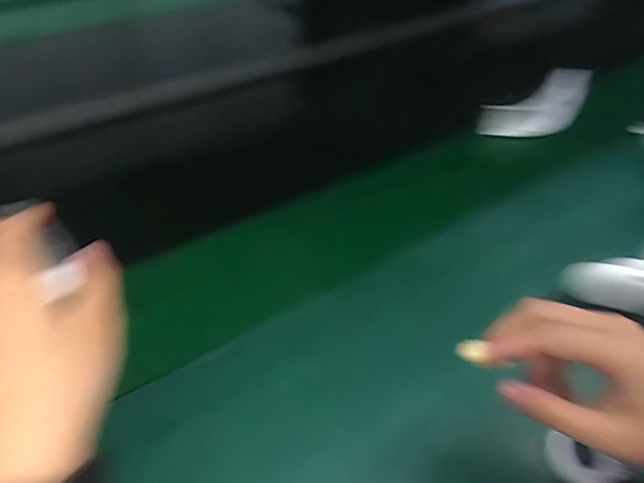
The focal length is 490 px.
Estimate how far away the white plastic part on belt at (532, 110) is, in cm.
72.1
